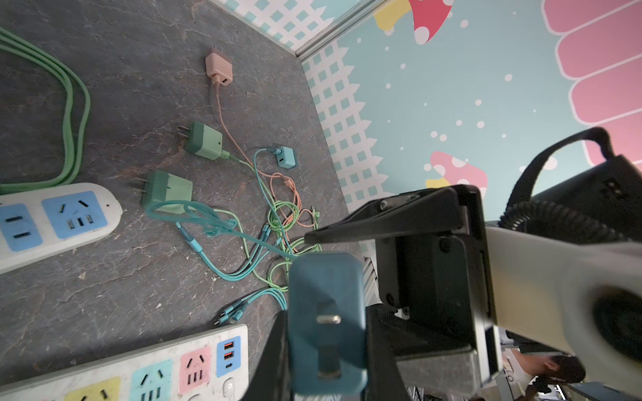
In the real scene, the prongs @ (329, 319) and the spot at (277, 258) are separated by 39.0 centimeters, point to point.
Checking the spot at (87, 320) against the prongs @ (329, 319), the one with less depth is the prongs @ (329, 319).
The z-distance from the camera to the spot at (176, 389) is 24.2 centimeters.
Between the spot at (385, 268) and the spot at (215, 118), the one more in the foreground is the spot at (385, 268).
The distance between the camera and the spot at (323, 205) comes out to 65.7 centimeters.
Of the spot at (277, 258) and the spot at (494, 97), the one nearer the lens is the spot at (277, 258).
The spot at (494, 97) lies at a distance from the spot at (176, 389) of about 83.1 centimeters.
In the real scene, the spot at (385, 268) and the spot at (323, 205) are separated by 49.3 centimeters, point to point.
